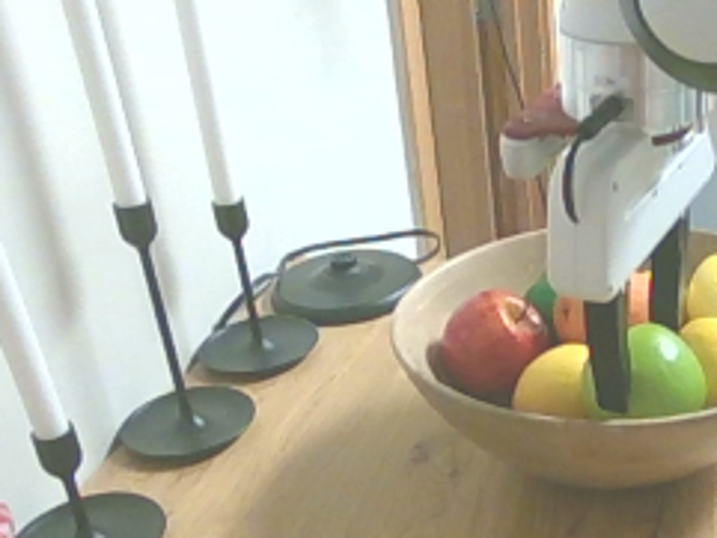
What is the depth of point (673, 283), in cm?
76.3
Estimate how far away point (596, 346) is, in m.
0.696
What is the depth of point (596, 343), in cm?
69.4
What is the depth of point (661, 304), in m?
0.775
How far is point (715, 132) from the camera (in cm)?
74.8
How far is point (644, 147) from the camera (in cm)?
63.5
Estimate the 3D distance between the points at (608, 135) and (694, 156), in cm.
11.6
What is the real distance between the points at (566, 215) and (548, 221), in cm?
1.1
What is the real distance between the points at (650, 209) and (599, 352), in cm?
9.2
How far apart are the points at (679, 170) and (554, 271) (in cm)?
12.6
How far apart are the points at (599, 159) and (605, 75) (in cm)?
4.8
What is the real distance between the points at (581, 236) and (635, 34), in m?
0.125
